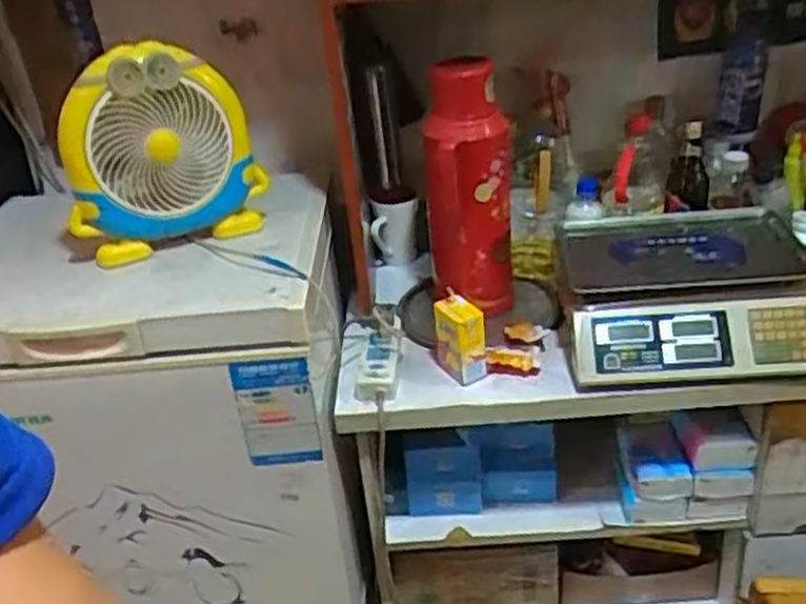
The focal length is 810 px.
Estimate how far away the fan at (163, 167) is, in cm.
112.1
